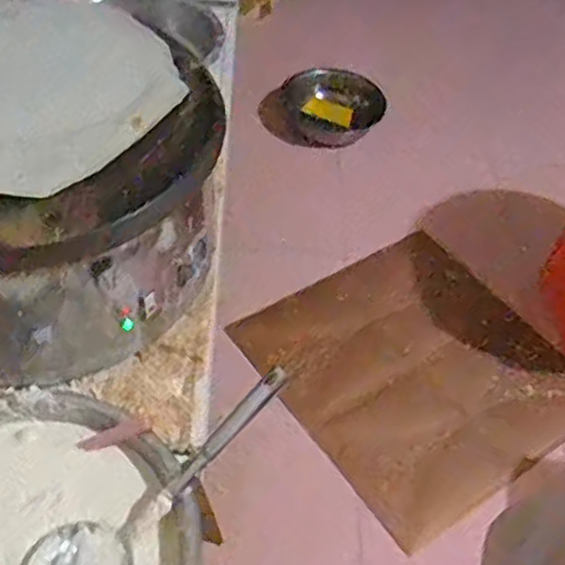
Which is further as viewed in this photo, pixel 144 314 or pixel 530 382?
pixel 530 382

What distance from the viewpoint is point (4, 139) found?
903mm

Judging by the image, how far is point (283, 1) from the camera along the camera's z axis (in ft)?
8.479

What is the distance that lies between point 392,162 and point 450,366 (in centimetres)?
94.2

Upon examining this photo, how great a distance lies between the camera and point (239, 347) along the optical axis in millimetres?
1743

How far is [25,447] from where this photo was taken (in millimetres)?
815

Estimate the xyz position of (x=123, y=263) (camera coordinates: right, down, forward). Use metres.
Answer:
(-0.206, -0.024, 0.891)

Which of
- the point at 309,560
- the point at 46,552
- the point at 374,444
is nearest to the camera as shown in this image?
the point at 46,552

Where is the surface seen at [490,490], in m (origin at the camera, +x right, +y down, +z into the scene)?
(0.492, 0.493, 1.630)

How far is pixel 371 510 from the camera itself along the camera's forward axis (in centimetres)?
153.1

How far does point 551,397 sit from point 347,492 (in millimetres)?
579

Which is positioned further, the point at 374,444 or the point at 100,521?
the point at 374,444

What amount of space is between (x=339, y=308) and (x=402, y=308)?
0.564ft

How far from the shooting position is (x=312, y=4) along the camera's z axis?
8.320ft

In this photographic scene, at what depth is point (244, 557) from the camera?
140.3cm

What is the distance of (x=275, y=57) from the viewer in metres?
2.668

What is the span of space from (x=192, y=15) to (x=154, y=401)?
912mm

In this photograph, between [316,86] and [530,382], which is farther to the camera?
[316,86]

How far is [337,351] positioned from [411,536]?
0.503 metres

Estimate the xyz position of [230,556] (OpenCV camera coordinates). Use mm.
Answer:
(-108, 569, 1399)

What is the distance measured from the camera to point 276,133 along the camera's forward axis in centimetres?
241.3

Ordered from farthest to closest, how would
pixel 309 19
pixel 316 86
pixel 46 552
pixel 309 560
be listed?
1. pixel 309 19
2. pixel 316 86
3. pixel 309 560
4. pixel 46 552

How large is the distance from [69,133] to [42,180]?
0.102m
